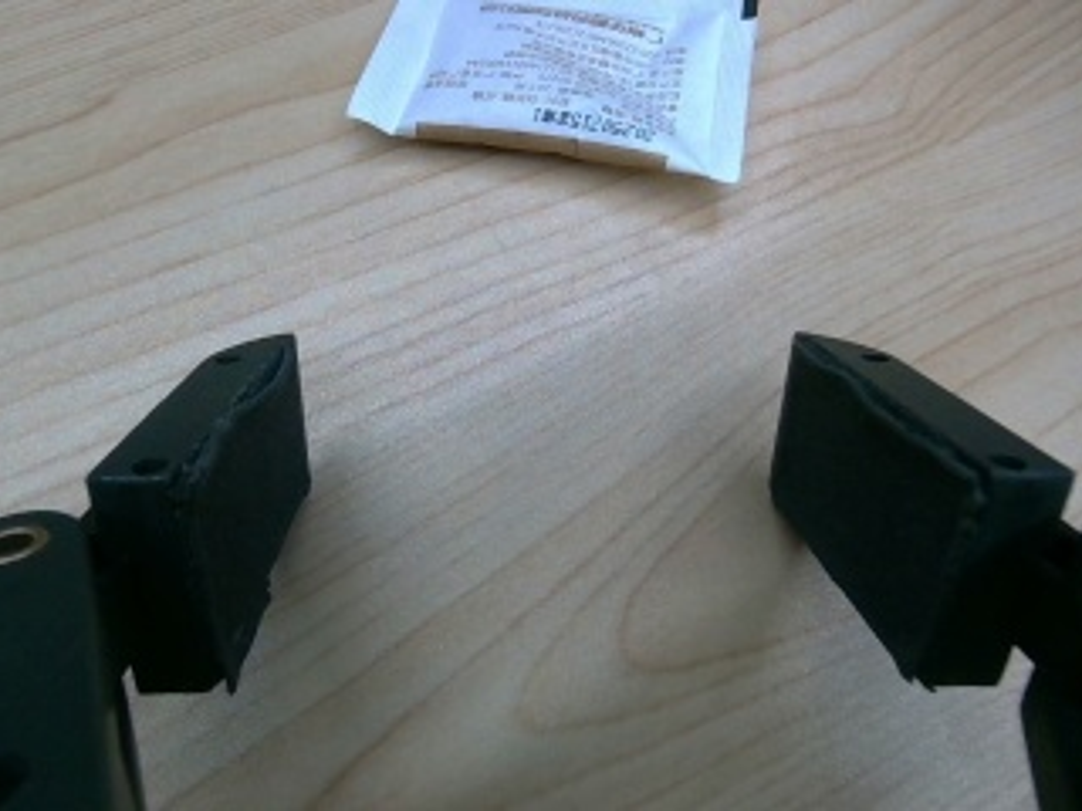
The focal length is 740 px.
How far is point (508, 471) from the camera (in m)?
0.11
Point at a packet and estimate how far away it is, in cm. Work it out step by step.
Location: (590, 79)
Edge pixels: (376, 52), (745, 92)
Size in pixels = sqrt((745 - 376)^2 + (92 - 52)^2) = 371 px
Actual size: about 6.8 cm
Distance = focal length * actual size / size in pixels = 740 * 6.8 / 371 = 13.6 cm
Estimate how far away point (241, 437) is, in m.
0.07
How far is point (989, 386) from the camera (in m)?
0.11
